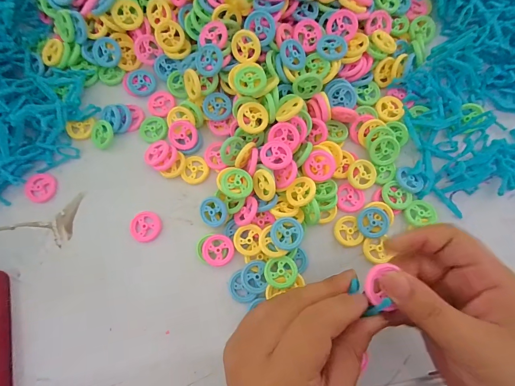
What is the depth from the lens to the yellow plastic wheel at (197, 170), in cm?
29.3
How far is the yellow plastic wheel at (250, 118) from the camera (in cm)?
27.1
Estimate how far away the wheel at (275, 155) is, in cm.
26.8
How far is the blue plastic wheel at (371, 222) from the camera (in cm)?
27.5
